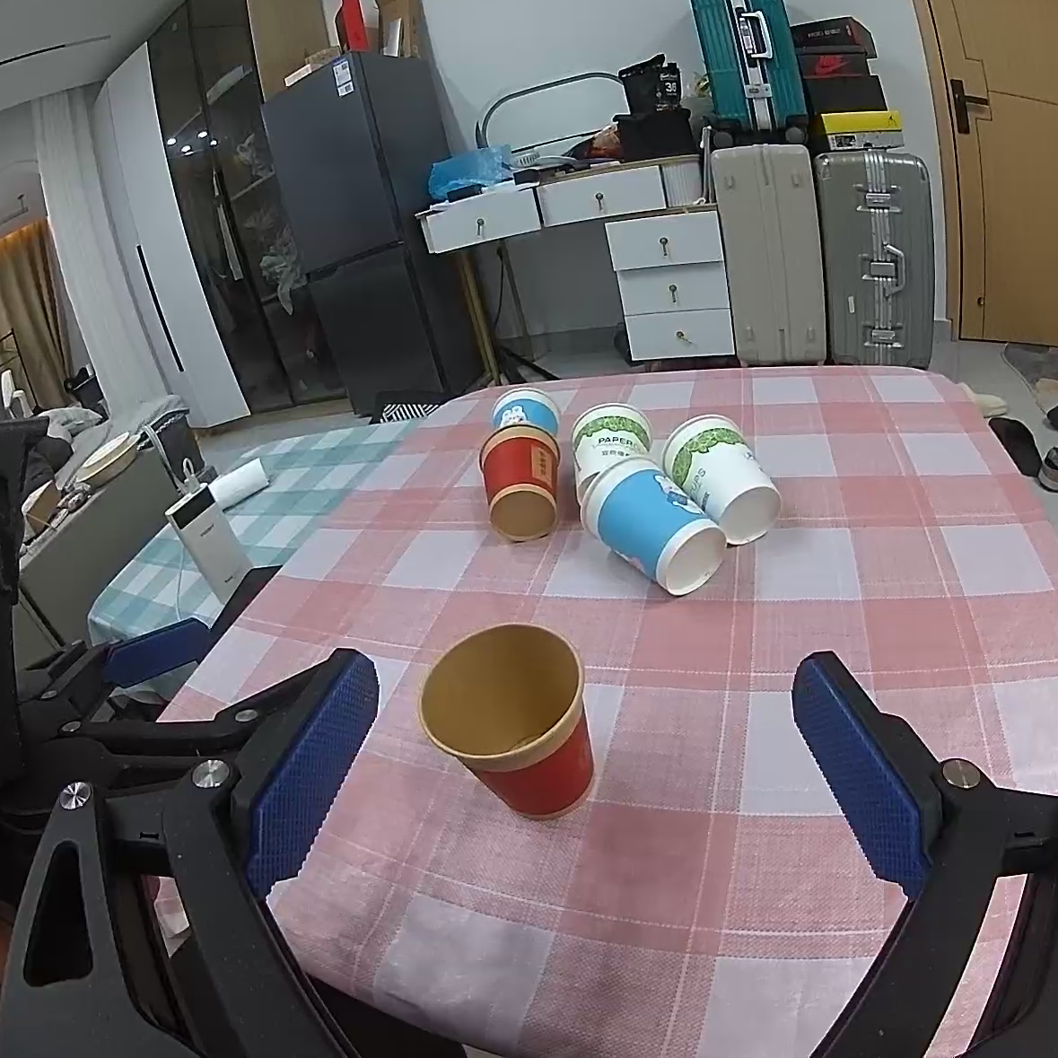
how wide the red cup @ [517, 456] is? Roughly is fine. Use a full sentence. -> The red cup @ [517, 456] has a width of 6 cm.
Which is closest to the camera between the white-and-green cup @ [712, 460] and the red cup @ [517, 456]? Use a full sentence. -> Between the white-and-green cup @ [712, 460] and the red cup @ [517, 456], the one closer to the camera is the white-and-green cup.
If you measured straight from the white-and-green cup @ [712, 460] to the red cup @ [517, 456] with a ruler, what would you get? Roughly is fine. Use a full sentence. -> The estimated distance from the red cup @ [517, 456] to the white-and-green cup @ [712, 460] is 17 cm.
